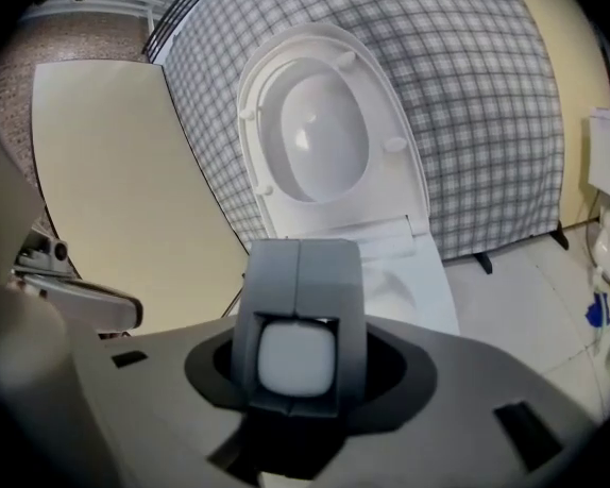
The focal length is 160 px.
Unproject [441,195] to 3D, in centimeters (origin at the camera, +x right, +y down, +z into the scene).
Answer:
(50.0, -17.0, 46.1)

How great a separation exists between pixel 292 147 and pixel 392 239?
1.036 ft

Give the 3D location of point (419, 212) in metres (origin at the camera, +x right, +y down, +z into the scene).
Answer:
(0.223, -0.059, 0.268)

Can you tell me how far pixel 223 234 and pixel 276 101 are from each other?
94.4 centimetres

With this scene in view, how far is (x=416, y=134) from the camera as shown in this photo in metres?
0.384

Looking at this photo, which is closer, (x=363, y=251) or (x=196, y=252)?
(x=363, y=251)

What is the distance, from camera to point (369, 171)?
272 millimetres

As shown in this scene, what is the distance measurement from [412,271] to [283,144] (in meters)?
0.399

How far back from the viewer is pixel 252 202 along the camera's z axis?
2.746ft

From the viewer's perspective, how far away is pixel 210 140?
2.357 feet

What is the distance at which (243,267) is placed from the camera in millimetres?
1165

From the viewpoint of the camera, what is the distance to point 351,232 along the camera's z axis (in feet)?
1.121

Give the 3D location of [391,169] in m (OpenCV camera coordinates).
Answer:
(0.162, -0.137, 0.258)

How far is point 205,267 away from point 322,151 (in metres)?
0.937

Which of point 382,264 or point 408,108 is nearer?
point 382,264

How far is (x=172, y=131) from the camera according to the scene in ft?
2.289

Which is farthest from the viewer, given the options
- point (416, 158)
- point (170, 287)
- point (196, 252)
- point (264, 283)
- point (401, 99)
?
point (196, 252)

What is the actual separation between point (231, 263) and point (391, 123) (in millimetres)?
1140

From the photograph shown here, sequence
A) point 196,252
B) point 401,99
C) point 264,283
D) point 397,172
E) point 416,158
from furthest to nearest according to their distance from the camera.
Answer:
point 196,252
point 401,99
point 397,172
point 416,158
point 264,283

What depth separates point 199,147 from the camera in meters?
0.792

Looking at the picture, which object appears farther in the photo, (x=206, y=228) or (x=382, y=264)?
(x=206, y=228)

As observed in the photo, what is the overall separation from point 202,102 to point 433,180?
3.774 feet

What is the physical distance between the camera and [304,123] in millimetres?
320
